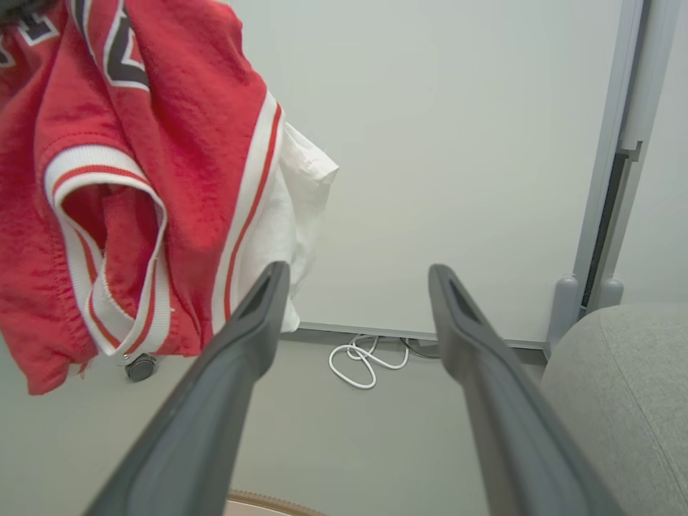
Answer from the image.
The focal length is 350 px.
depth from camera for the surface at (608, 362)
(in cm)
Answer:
Roughly 34.6 centimeters.
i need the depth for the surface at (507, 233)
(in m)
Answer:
Close to 0.671 meters.
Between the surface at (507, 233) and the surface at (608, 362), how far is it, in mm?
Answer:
About 363 millimeters, straight-line.
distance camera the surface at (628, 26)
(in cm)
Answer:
Around 48.7 centimeters.
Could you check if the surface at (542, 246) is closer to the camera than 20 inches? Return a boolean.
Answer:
false
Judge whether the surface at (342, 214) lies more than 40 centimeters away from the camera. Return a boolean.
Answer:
true
